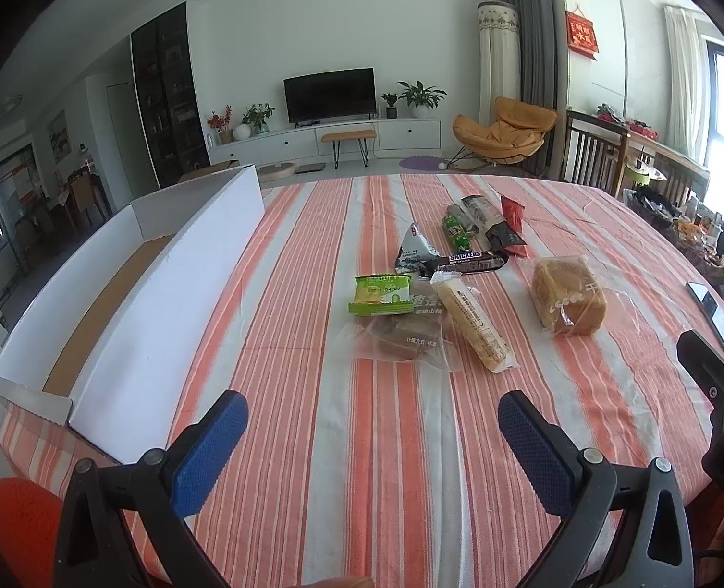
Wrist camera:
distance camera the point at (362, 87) 2292 mm
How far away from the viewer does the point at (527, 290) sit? 293 mm
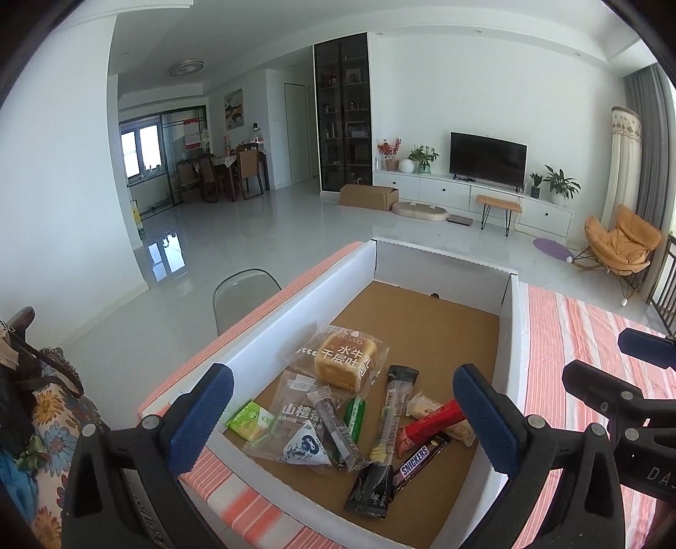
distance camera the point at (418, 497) 198 mm
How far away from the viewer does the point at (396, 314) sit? 460 mm
